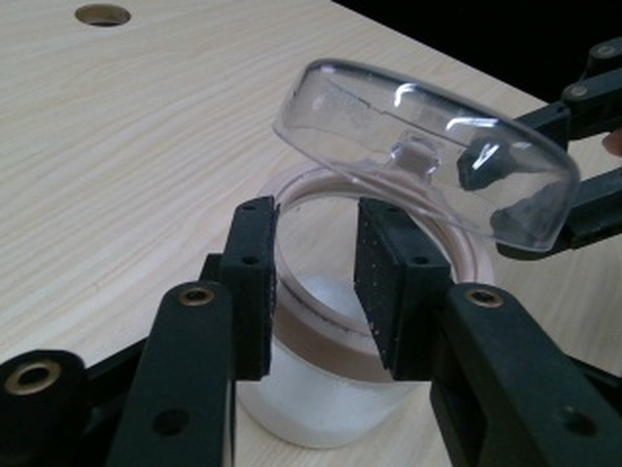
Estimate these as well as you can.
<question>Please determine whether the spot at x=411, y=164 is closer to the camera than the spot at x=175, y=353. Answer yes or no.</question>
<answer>No</answer>
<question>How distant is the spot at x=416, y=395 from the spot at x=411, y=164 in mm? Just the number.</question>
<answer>147</answer>
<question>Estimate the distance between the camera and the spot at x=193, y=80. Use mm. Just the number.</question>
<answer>340</answer>
